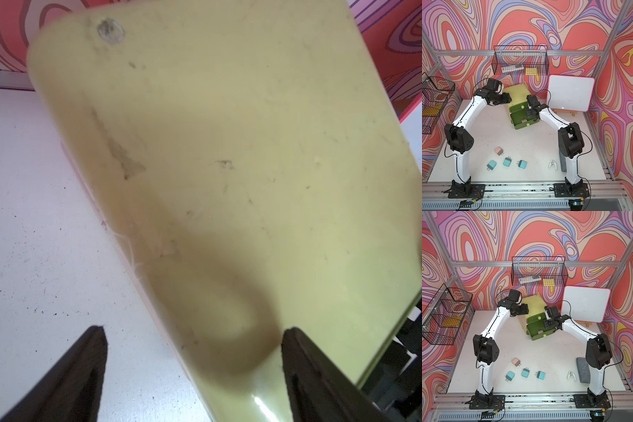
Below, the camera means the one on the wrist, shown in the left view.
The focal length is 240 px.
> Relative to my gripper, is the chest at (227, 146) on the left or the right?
right
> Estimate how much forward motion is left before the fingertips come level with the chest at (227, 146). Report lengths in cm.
4.0 cm
